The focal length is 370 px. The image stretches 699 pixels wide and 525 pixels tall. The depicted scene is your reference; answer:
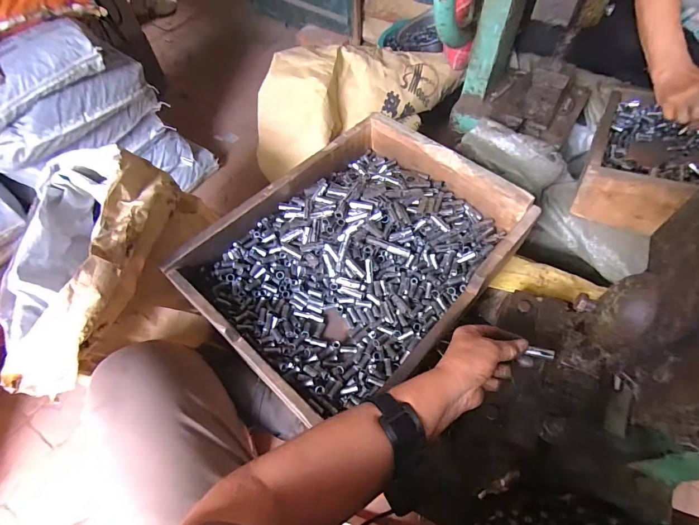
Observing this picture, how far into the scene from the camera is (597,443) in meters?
0.438

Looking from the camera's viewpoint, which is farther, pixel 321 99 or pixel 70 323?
pixel 321 99

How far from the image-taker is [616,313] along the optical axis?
0.312 m

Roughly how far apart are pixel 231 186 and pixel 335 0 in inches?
32.24

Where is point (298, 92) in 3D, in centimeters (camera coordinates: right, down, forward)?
(-11.3, -37.7, 81.9)

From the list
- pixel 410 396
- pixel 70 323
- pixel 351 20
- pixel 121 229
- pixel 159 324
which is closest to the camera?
pixel 410 396

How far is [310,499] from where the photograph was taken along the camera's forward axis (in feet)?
1.001

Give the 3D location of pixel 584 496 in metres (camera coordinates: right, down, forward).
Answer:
(0.277, 0.275, 0.435)

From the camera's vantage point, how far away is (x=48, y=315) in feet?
1.376

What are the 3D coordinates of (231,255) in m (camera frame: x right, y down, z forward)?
(-0.183, -0.011, 0.573)

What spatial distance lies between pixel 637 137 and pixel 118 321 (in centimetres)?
94.9

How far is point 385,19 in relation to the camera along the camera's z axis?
1384 millimetres

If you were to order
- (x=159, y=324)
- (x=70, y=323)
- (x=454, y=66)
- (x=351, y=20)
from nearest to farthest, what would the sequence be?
(x=70, y=323), (x=159, y=324), (x=454, y=66), (x=351, y=20)

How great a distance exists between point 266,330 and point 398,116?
637 mm

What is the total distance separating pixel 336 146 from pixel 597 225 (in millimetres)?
461

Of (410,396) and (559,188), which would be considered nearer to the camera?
(410,396)

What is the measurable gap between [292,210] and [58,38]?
635mm

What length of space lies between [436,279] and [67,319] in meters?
0.482

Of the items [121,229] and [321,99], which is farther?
[321,99]

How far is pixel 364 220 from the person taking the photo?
1.907 ft

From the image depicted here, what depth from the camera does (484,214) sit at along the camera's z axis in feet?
1.990

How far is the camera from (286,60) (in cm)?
82.1

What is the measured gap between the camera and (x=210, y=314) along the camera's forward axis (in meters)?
0.491
